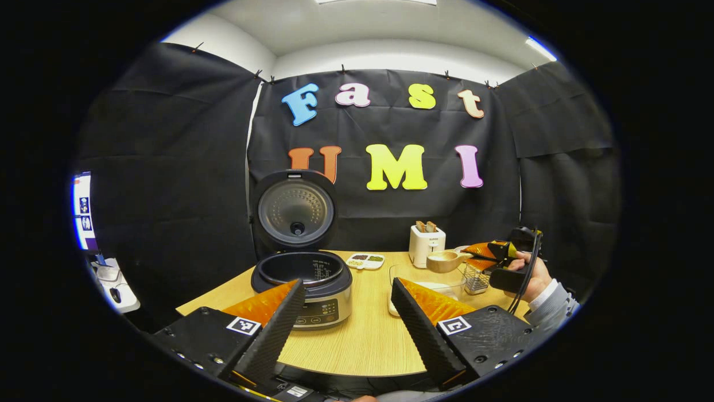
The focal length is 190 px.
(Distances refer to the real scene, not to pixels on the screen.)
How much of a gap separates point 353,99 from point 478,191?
0.973 metres

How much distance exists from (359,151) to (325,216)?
24.83 inches

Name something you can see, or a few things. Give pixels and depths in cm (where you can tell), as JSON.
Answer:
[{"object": "wire chopstick holder", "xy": [476, 278]}, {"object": "table", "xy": [367, 337], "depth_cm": 27.5}, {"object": "rice cooker", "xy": [309, 278]}, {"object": "small divided dish", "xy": [364, 261], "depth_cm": 74.2}, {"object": "white toaster", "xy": [427, 243], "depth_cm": 62.8}, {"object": "wooden spoon", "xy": [446, 261]}]

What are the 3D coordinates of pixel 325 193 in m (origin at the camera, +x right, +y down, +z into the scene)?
(-0.077, -0.022, 0.448)

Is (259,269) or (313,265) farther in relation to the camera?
(313,265)

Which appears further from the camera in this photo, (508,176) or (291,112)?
(291,112)

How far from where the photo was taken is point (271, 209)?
1.425 feet

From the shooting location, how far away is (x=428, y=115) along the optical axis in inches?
36.47

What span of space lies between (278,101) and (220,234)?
40.29 inches

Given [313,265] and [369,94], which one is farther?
[369,94]

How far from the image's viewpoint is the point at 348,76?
0.971 metres

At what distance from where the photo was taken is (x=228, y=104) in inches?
29.98

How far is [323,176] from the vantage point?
432mm

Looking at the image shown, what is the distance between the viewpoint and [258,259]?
40.85 inches

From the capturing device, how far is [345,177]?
3.261 feet

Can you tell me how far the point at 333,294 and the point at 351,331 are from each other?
0.435ft

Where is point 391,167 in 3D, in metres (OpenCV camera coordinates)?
(0.191, -0.205, 0.978)

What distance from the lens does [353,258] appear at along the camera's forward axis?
786mm
